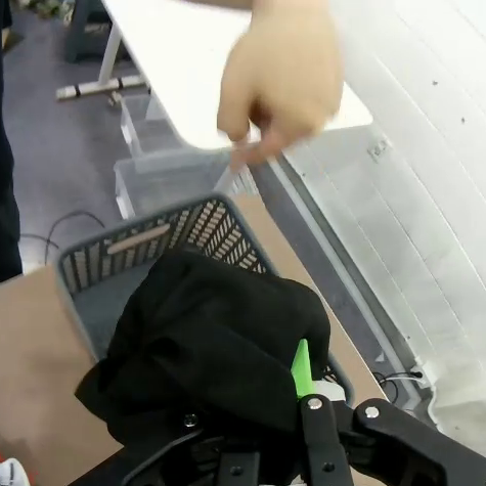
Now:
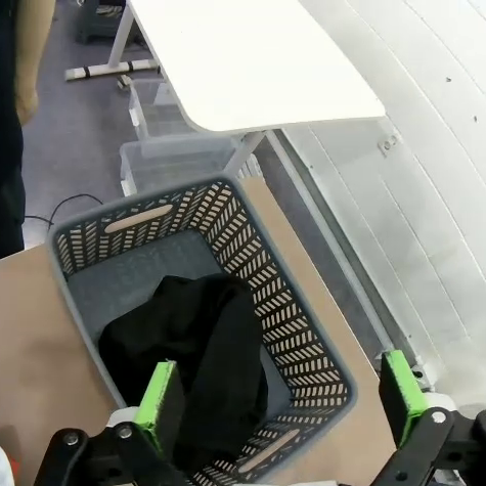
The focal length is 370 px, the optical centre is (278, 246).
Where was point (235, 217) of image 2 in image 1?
[230, 233]
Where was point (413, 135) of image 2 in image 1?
[402, 139]
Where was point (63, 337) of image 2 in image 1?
[72, 353]
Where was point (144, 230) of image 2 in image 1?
[144, 249]
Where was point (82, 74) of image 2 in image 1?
[72, 92]
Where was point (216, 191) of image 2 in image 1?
[211, 209]
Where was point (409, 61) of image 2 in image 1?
[395, 67]
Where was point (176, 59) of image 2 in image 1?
[166, 79]
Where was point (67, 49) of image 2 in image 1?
[56, 68]
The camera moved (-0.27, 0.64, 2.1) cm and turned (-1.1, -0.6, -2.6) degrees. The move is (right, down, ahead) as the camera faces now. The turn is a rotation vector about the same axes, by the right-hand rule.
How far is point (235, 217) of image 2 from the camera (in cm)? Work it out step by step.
Match in image 1: (230, 233)
Lens distortion: small
Corrected for the turn = (230, 233) rotated by (1.1, 0.6, 2.6) degrees = (235, 224)
Disparity in y = 224 - 217 = 7 px, too small to triangulate
Estimated depth ≈ 43.6 cm
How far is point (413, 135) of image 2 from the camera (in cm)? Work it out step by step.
Match in image 1: (402, 139)
Lens distortion: too large to triangulate
Estimated depth ≈ 140.7 cm
